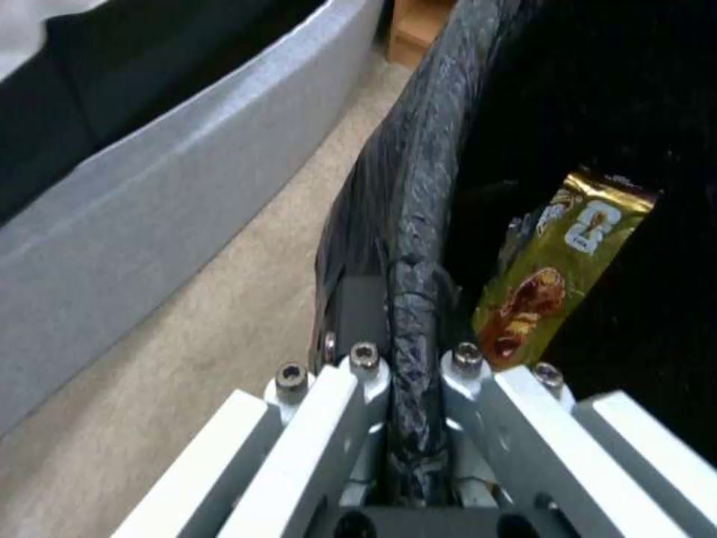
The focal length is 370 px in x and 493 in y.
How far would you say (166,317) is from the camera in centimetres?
50.7

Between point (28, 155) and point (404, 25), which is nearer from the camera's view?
point (28, 155)

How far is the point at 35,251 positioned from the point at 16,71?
4.85 inches

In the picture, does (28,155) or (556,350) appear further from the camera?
(28,155)

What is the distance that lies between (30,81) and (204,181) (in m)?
0.193

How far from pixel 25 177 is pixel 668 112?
478 mm

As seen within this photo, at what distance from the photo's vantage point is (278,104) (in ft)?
1.758

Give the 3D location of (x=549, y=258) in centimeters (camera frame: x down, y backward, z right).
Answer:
(-0.4, -24.1, 12.6)

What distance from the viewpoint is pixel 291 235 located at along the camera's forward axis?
0.606 meters

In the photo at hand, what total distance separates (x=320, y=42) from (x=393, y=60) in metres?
0.379

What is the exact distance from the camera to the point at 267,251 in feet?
1.918

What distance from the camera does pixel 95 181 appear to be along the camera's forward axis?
1.216 ft

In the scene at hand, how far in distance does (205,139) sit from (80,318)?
0.210 meters

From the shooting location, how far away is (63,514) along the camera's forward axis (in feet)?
1.257

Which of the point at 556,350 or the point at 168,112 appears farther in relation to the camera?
the point at 168,112

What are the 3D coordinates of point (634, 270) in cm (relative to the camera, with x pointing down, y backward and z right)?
(0.1, -22.4, 17.0)

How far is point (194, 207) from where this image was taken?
18.83 inches

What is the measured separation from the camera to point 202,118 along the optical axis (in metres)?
0.444

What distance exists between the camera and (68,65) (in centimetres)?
32.0

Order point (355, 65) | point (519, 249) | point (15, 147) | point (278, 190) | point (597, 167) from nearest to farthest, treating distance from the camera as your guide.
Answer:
point (597, 167) < point (519, 249) < point (15, 147) < point (278, 190) < point (355, 65)

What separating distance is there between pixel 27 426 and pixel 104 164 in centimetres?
25.2

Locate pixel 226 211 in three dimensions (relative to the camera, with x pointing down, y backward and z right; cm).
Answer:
(-6.3, -53.8, -19.5)

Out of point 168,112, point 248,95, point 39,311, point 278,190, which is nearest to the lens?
point 39,311
